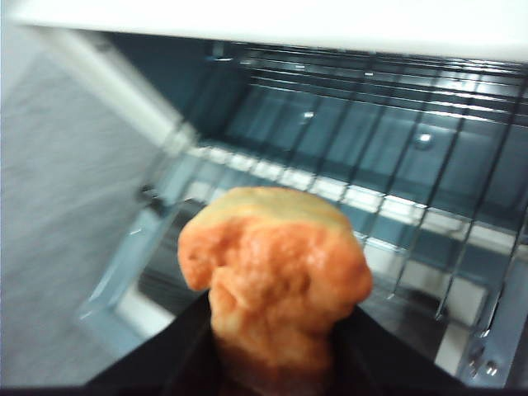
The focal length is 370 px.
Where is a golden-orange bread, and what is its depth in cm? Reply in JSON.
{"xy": [276, 272], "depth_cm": 7.8}
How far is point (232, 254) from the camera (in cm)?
8.2
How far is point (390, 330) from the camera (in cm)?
23.8
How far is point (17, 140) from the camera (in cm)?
56.0
